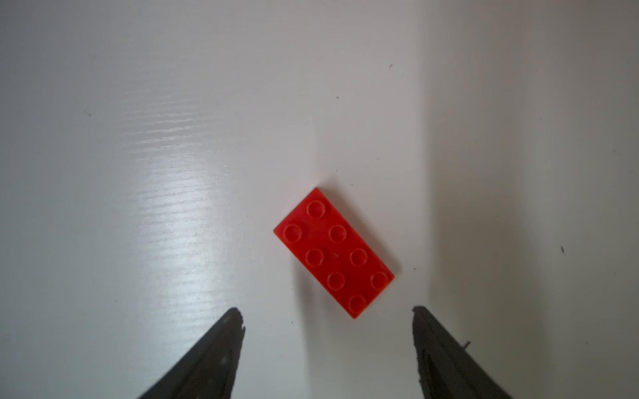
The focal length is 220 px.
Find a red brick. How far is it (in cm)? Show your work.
Position in the image: (334, 252)
Opposite edges: (294, 208), (376, 298)
Size in the image = √((376 − 294)² + (298 − 208)²) = 122 px
True size ≈ 6.3 cm
Distance = focal length × true size ÷ size in the image = 220 × 6.3 ÷ 122 = 11.4 cm
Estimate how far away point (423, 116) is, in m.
0.14
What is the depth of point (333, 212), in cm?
11.9
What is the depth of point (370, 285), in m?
0.12
